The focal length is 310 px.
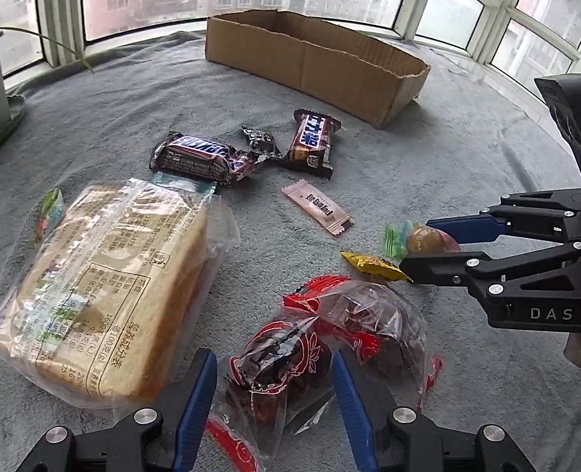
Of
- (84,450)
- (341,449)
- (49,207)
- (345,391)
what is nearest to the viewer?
(84,450)

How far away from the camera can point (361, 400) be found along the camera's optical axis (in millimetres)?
80

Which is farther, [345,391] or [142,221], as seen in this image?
[142,221]

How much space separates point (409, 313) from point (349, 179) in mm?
129

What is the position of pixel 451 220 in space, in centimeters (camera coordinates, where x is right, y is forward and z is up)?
(10.7, 18.9, 1.3)

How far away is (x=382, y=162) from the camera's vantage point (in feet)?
0.849

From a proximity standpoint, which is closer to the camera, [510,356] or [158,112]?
[510,356]

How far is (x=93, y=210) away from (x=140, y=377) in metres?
0.085

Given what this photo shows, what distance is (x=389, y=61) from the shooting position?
0.381 m

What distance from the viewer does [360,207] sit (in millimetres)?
213

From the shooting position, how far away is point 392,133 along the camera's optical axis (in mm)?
301

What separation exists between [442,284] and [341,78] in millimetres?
226

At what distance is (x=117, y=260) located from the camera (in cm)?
11.0

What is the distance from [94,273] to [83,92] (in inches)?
11.81

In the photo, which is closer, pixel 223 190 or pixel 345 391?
pixel 345 391

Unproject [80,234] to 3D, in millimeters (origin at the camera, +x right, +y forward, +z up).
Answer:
(-95, 119, 4)

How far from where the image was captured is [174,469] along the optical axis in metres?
0.053

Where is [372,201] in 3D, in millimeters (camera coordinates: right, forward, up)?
(59, 220, 26)

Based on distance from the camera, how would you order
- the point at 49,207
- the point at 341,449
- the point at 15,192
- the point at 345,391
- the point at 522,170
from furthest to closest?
the point at 522,170
the point at 15,192
the point at 49,207
the point at 341,449
the point at 345,391

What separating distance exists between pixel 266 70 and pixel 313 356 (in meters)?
0.319

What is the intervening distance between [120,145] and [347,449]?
10.05 inches

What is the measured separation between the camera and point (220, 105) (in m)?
0.274

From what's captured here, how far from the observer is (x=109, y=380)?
0.086 m
